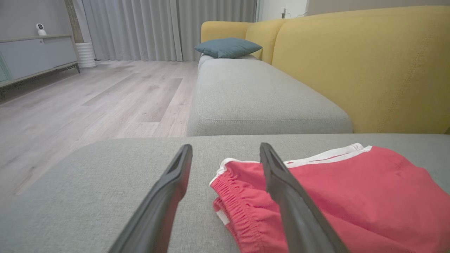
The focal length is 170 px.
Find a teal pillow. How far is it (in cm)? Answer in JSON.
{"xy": [230, 47], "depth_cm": 147.3}
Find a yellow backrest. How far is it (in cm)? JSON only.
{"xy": [367, 55], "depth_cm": 55.7}
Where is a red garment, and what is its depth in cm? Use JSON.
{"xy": [380, 199], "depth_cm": 18.0}
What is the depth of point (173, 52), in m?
3.28
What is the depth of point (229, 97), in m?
0.61
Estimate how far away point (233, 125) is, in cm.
52.1
